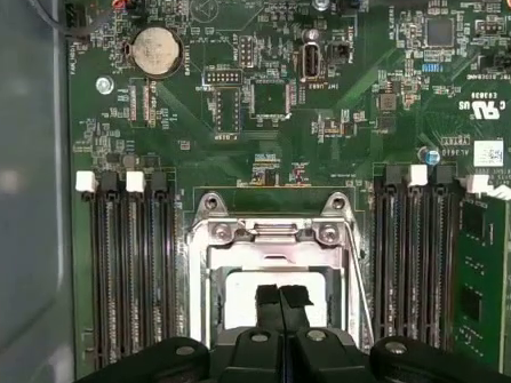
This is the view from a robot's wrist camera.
Q: Measured against the round coin battery, does the green circuit board at x=266, y=117 sit left or right in the frame?
A: Right
Q: is the round coin battery down or up from the green circuit board at x=266, y=117 in the frame
A: Up
Q: With the gripper fingers opening to 4.6 cm, is the round coin battery narrow enough to fit between them?
A: Yep
